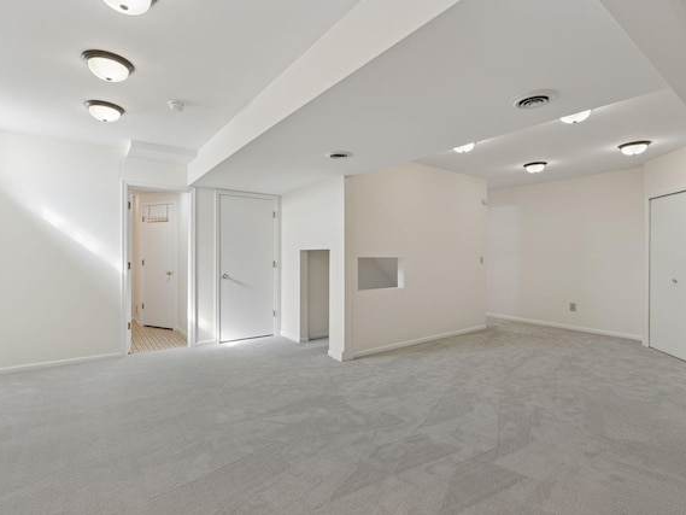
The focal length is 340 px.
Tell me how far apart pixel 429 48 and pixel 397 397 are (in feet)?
8.75

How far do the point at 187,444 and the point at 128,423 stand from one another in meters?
0.65

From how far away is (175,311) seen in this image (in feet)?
20.1

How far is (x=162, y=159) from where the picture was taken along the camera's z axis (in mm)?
4548

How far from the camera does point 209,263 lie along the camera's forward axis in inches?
196

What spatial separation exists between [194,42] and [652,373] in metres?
5.24

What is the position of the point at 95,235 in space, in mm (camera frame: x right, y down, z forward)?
(-3048, -267, 4202)

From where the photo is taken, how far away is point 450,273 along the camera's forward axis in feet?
17.8

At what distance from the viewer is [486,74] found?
1824mm

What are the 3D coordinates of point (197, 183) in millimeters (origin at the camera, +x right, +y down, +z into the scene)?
(-2011, -1012, 4708)

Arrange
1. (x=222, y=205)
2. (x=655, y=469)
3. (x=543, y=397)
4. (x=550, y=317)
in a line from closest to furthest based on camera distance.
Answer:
(x=655, y=469) < (x=543, y=397) < (x=222, y=205) < (x=550, y=317)

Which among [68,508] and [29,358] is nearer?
[68,508]

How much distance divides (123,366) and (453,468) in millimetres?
3778

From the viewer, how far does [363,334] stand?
4.39 m

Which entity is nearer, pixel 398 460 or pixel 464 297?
pixel 398 460

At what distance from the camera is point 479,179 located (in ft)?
19.5

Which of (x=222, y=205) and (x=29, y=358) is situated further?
(x=222, y=205)

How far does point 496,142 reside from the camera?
409cm

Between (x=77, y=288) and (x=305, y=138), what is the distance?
3.42 meters

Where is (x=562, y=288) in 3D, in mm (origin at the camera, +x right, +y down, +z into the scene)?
(3849, 551, 6068)

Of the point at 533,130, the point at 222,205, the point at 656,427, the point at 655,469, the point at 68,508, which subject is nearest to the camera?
the point at 68,508

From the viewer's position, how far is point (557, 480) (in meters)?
1.94

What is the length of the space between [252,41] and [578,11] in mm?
1737
